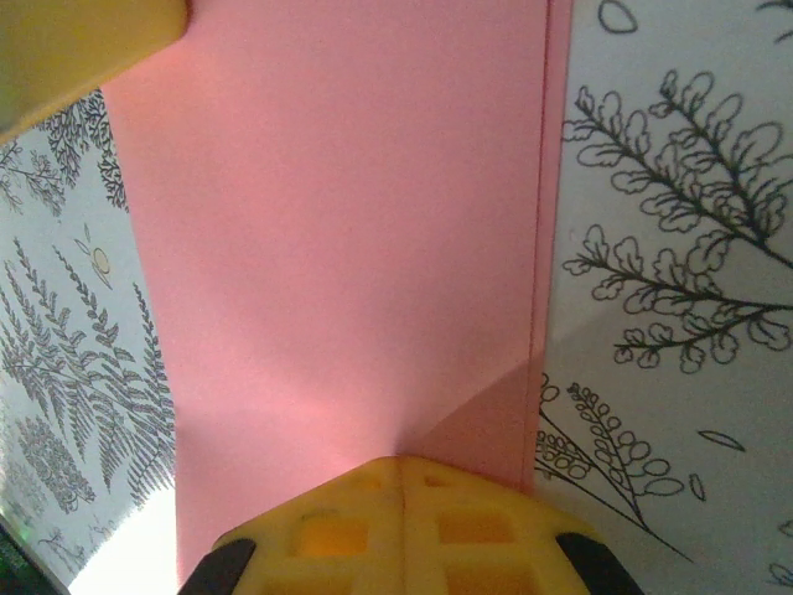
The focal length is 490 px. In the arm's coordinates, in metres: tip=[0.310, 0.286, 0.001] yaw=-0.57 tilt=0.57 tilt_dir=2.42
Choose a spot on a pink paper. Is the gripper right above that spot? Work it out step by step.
Pink paper: at (331, 158)
Where the gripper would land: (406, 481)
Offset right in the picture ≈ -0.012 m
Offset up in the picture ≈ 0.060 m
Picture right, in the arm's axes = (cos(yaw), sin(yaw)) = (cos(-0.57), sin(-0.57)) = (0.842, -0.540)
Picture up, in the arm's axes = (-sin(yaw), cos(yaw)) = (0.540, 0.842)
Move = offset right × picture right + offset up × picture up = -0.012 × (0.842, -0.540) + 0.060 × (0.540, 0.842) = (0.022, 0.057) m
Goal = tip + move = (0.310, 0.286) + (0.022, 0.057) = (0.332, 0.343) m
Distance to move = √(0.022² + 0.057²) = 0.061 m
Lined up (within 0.02 m)? 0.061 ≥ 0.02, so no
